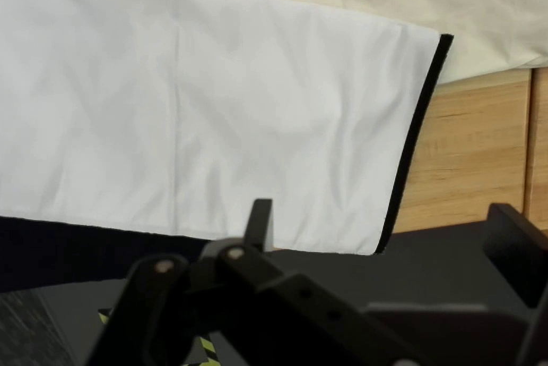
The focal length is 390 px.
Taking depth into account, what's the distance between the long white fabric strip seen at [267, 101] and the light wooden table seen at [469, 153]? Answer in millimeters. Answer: Estimated: 245 millimeters.
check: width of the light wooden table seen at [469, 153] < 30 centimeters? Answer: yes
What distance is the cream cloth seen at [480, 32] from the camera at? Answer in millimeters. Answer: 402 millimeters from the camera.
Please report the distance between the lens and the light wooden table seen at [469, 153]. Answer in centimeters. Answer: Around 46.3 centimeters.
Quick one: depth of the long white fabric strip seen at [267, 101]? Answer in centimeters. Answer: 43.3 centimeters.
